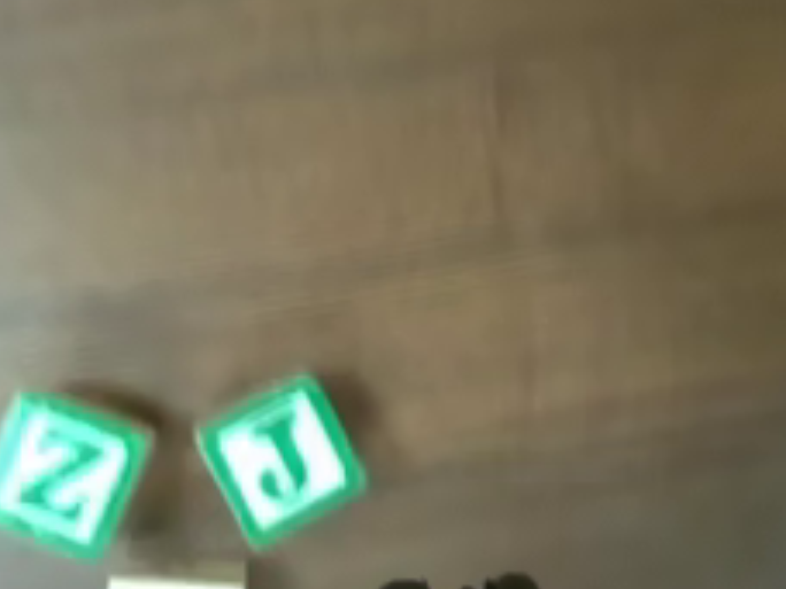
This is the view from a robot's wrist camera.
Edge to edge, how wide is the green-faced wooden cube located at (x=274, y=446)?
roughly 0.031 meters

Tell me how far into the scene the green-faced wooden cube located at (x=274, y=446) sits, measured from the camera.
roughly 0.254 meters

